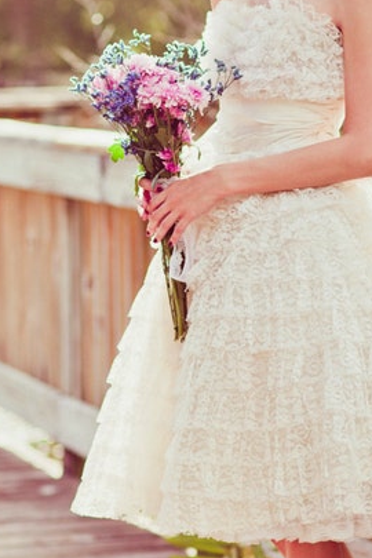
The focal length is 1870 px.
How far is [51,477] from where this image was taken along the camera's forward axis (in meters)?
6.40

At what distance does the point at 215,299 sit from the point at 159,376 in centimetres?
22

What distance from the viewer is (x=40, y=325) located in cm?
645

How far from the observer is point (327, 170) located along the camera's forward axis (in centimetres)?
333

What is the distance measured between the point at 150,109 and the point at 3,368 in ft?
11.8

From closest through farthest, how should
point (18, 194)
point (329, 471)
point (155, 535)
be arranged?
point (329, 471)
point (155, 535)
point (18, 194)

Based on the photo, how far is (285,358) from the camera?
327cm

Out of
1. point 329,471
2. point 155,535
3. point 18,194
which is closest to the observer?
point 329,471

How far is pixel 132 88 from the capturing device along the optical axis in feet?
10.6

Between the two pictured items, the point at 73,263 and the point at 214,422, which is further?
the point at 73,263

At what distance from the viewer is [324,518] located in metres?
3.23

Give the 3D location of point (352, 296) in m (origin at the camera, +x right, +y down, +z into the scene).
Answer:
(0.29, 0.03, 3.30)

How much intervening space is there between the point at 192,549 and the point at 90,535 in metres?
0.41

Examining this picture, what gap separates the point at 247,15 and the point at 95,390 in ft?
8.80

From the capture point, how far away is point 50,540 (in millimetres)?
5554

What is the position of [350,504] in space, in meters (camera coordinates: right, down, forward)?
(0.28, 0.39, 3.20)

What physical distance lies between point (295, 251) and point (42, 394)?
3102mm

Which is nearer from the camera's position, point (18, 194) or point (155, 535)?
point (155, 535)

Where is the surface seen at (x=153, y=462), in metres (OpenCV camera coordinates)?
(-0.06, 0.34, 3.46)

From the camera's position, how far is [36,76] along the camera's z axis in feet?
124

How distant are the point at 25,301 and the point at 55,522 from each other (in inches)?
43.1

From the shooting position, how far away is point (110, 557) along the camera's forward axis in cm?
537

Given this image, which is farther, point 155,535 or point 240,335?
point 155,535
